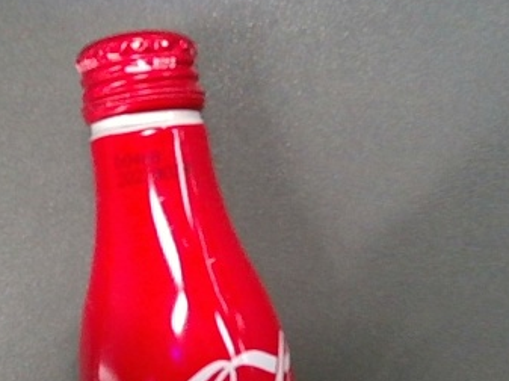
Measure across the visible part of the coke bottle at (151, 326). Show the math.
Actual span ≈ 4.6 cm
Edges: (81, 333), (275, 314)
Span in pixels = √((275 − 81)² + (333 − 314)²) = 195 px
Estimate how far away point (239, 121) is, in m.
0.160
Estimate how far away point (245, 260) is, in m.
0.138
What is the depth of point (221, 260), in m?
0.130
